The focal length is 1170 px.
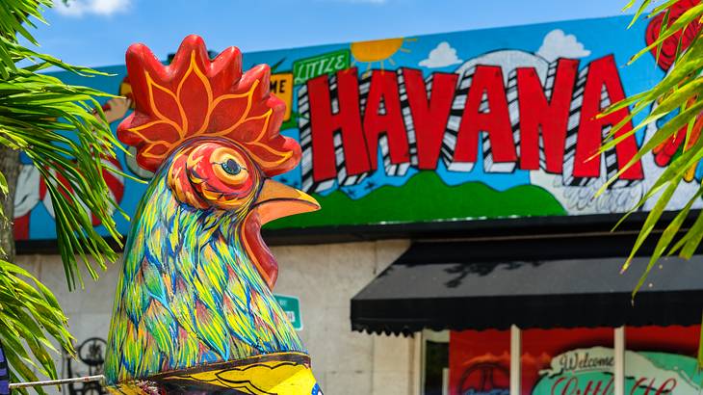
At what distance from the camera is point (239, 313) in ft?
12.2

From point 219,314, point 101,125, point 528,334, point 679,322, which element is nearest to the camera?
point 219,314

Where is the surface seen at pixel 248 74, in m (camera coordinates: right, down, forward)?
(-0.35, -0.42, 3.95)

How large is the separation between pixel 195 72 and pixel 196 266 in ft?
2.12

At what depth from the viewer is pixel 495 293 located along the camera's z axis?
9.47 metres

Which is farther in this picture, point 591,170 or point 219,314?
point 591,170

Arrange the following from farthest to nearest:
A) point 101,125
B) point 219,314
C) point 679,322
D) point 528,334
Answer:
1. point 528,334
2. point 679,322
3. point 101,125
4. point 219,314

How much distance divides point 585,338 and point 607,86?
2.25m

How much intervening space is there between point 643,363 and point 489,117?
2580mm

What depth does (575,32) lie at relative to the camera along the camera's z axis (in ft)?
34.4

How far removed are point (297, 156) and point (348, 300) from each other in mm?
7196

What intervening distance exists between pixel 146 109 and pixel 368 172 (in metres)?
7.19

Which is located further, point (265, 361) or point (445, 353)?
point (445, 353)

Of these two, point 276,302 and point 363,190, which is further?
point 363,190

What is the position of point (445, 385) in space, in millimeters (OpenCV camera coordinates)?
(873, 1750, 10859)

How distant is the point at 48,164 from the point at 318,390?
8.08 feet

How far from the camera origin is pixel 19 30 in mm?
4707

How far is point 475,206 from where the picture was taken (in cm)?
1059

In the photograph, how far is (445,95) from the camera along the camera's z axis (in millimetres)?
10812

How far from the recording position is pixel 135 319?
145 inches

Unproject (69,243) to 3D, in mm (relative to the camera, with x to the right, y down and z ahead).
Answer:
(-1407, 228, 5836)

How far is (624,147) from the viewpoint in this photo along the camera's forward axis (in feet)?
33.3

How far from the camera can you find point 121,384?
3.72 metres
